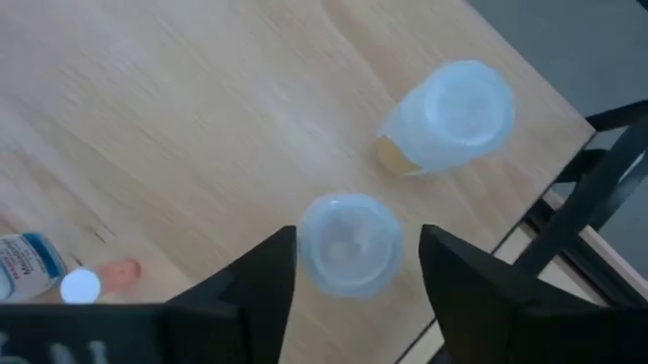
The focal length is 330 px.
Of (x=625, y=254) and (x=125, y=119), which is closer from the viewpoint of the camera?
(x=125, y=119)

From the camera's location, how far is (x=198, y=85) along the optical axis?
0.157 meters

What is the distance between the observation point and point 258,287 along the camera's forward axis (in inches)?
2.72

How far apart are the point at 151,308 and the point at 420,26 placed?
0.177 metres

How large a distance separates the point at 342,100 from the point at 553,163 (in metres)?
0.114

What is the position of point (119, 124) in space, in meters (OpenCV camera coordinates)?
(-0.096, -0.027, 0.152)

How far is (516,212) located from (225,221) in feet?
0.473

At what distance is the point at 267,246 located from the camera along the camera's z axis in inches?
3.48

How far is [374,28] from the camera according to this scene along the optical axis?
0.546 feet

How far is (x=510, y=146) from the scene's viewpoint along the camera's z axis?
169 millimetres

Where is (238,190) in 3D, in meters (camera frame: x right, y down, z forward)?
(-0.041, 0.003, 0.155)

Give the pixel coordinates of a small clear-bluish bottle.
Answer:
(349, 246)

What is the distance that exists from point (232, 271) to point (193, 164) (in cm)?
9.6

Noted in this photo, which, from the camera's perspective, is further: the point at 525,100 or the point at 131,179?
the point at 525,100

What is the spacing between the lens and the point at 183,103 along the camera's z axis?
15.6 centimetres

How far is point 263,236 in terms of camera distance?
6.06 inches

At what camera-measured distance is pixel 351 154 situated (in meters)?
0.161

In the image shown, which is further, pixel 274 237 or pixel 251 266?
pixel 274 237
